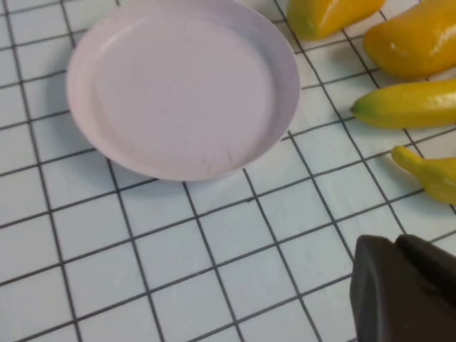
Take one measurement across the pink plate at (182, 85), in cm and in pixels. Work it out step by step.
Real span ≈ 18.2 cm
Opposite edges: (66, 90), (299, 90)
Span in the image = 299 - 66 = 233 px
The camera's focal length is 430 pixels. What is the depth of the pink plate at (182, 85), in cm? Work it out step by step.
Distance from the camera = focal length · real span / span in the image = 430 · 18.2 / 233 = 33.6 cm
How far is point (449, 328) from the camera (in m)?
0.067
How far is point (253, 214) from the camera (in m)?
0.319
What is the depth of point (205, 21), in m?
0.390
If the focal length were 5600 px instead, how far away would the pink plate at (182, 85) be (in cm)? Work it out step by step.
Distance from the camera = focal length · real span / span in the image = 5600 · 18.2 / 233 = 437.4 cm
